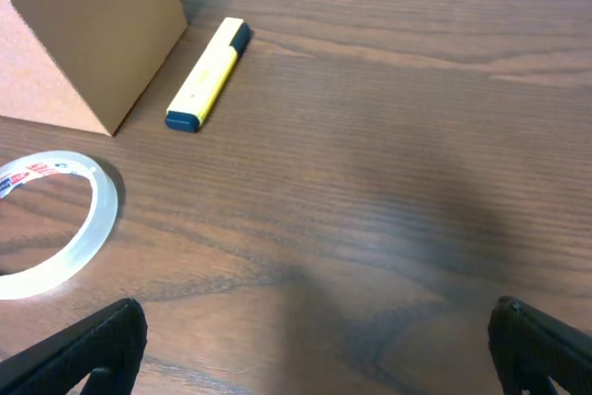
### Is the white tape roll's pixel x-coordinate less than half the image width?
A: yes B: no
A

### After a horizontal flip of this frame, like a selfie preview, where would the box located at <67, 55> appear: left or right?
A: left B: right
B

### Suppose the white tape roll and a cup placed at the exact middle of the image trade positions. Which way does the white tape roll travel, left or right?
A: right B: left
A

